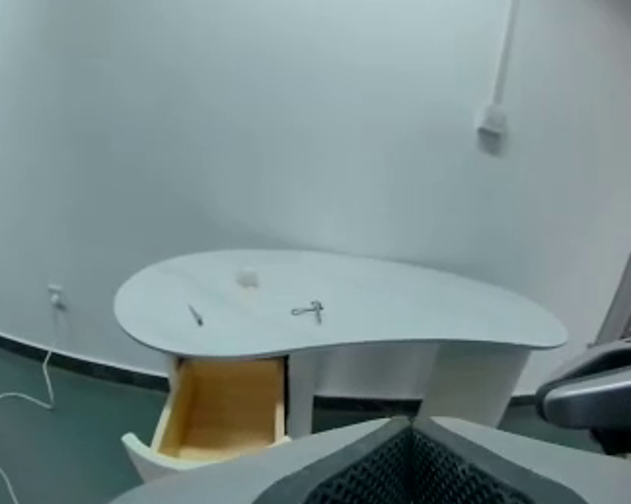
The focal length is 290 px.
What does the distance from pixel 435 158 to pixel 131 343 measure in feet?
4.94

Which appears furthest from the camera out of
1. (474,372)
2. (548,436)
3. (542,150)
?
(548,436)

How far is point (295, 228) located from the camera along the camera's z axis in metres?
1.08

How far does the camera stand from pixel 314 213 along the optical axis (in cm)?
105.7

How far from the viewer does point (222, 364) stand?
663 mm

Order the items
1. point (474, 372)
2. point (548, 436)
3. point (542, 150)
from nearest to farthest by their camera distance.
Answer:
point (474, 372) < point (542, 150) < point (548, 436)

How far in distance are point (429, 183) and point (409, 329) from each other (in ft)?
1.96

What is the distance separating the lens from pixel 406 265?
104.6 centimetres

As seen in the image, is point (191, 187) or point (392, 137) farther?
point (191, 187)

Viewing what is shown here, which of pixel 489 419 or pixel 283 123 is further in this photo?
pixel 283 123

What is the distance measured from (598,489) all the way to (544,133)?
125.7 cm

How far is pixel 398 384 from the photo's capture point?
1231 mm

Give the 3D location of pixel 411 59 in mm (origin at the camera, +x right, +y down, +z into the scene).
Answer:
(290, -667, 879)

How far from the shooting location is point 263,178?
1048 millimetres

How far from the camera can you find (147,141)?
106.0cm

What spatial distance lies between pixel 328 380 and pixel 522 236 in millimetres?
1042

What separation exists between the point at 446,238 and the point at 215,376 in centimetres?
87.5

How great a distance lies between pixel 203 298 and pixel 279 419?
0.31 meters

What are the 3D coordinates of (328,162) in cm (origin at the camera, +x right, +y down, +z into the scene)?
(3.6, -30.7, 100.7)

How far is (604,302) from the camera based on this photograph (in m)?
1.00

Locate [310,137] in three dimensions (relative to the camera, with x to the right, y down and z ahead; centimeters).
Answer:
(-2.7, -38.9, 99.4)

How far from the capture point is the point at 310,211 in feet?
3.47

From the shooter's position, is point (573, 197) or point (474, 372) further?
point (573, 197)
